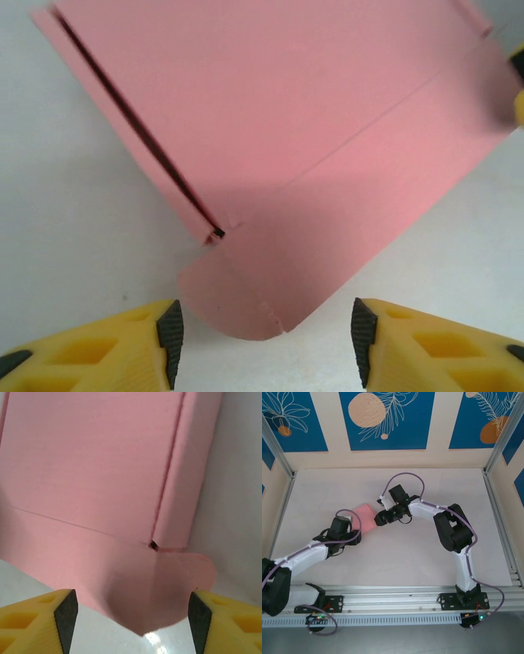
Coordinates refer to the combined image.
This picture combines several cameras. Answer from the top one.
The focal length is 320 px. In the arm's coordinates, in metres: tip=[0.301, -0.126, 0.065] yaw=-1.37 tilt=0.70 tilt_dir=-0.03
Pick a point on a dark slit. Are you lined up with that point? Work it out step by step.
Dark slit: pixel (139, 125)
Going straight down, the gripper lands at: (260, 310)
Offset right in the picture ≈ -0.043 m
Offset up in the picture ≈ 0.062 m
Picture right, in the arm's axes = (cos(yaw), sin(yaw)) = (cos(-1.37), sin(-1.37)) = (0.199, -0.980)
Picture up, in the arm's axes = (-sin(yaw), cos(yaw)) = (0.980, 0.199)
Move = offset right × picture right + offset up × picture up = -0.043 × (0.199, -0.980) + 0.062 × (0.980, 0.199) = (0.052, 0.054) m
Goal = tip + move = (0.301, -0.126) + (0.052, 0.054) = (0.353, -0.072) m
Length of the move = √(0.052² + 0.054²) = 0.075 m
Lined up (within 0.02 m)? 0.075 ≥ 0.02, so no
